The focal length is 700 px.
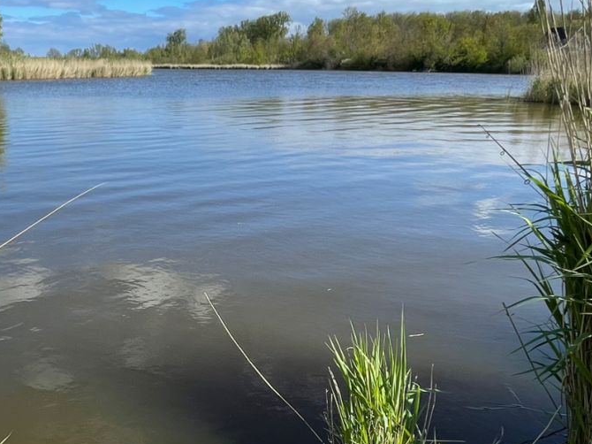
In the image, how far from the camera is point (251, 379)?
4.84 m

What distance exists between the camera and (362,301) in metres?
6.42

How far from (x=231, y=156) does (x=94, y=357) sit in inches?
367

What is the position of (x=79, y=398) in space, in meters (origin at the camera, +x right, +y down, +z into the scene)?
(-1.42, 1.15, 4.35)

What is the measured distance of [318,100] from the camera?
1225 inches

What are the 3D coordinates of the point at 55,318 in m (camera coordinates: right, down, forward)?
(-2.01, 0.81, 5.55)

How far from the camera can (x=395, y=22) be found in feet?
260

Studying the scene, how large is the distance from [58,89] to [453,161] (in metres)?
26.1

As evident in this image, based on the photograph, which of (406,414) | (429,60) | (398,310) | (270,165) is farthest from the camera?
(429,60)

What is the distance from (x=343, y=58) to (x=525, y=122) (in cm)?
5916

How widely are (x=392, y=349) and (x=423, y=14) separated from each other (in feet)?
268

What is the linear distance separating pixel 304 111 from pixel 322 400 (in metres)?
21.2

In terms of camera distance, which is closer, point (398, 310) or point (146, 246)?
point (398, 310)

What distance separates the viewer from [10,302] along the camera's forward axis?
5820 mm

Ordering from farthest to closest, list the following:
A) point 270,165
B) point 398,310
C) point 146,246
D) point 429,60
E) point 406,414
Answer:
point 429,60 → point 270,165 → point 146,246 → point 398,310 → point 406,414

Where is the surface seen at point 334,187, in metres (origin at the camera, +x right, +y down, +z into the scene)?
(0.53, -0.54, 11.29)

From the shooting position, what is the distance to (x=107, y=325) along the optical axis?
553cm

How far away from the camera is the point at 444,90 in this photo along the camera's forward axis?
129 feet

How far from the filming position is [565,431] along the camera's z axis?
14.5 ft

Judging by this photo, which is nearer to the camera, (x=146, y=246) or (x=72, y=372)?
(x=72, y=372)

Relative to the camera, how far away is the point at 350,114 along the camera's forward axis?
78.6 ft

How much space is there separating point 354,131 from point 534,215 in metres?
8.84

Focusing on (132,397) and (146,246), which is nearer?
(132,397)
